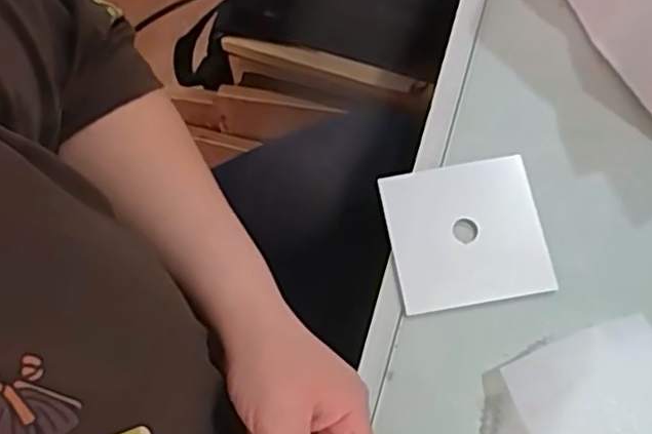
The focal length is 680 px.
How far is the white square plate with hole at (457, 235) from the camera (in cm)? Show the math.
Edges: (390, 250), (540, 221)
True size ≈ 9.9 cm
Size in the image = √((540 − 390)² + (250 − 221)²) = 153 px
Distance from the camera = focal length × true size ÷ size in the image = 680 × 9.9 ÷ 153 = 44.0 cm
